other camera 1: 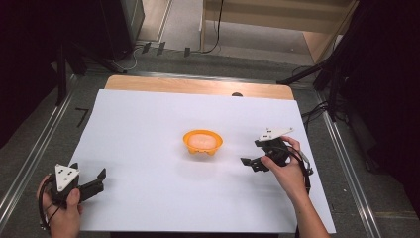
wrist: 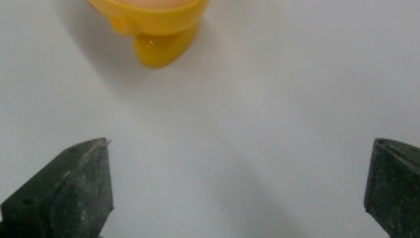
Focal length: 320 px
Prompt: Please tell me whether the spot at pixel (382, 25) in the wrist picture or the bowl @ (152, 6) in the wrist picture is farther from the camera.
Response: The spot at pixel (382, 25) in the wrist picture

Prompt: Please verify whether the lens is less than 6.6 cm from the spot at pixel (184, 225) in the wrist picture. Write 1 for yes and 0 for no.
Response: 0

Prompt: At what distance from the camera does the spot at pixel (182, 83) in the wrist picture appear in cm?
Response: ~19.1 cm

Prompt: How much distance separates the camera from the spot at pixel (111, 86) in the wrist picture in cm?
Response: ~19.5 cm

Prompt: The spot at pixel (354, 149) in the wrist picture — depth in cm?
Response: ~16.3 cm

